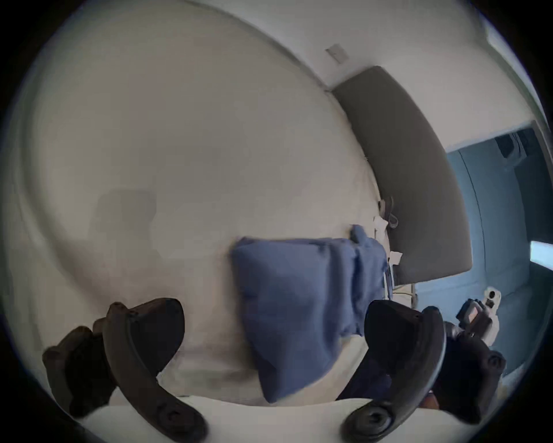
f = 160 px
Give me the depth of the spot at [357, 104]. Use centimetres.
90.1 cm

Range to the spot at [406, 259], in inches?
27.1 in

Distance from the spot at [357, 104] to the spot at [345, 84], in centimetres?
25.7 cm

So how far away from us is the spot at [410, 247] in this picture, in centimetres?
67.7 cm

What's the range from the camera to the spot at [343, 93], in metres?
0.973 m

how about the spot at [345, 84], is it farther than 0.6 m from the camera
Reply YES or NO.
YES

